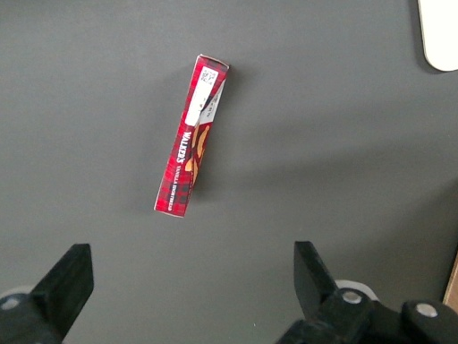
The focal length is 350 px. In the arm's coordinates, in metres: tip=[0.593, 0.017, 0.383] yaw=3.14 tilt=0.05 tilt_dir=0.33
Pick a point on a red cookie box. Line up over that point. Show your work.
Red cookie box: pixel (193, 135)
Where the gripper would land: (219, 122)
Gap right in the image ≈ -0.029 m
Gap up in the image ≈ -0.002 m
Image right, in the arm's axes = (cos(yaw), sin(yaw)) = (cos(3.14), sin(3.14)) = (-1.000, 0.002)
Image up, in the arm's axes = (-sin(yaw), cos(yaw)) = (-0.002, -1.000)
Move = gap right × image right + gap up × image up = -0.029 × (-1.000, 0.002) + (-0.002) × (-0.002, -1.000) = (0.029, 0.002) m
Goal = tip + move = (0.593, 0.017) + (0.029, 0.002) = (0.622, 0.019) m
Length of the move = √(0.029² + 0.002²) = 0.029 m
Lined up before the move (within 0.02 m)? 0.029 ≥ 0.02, so no
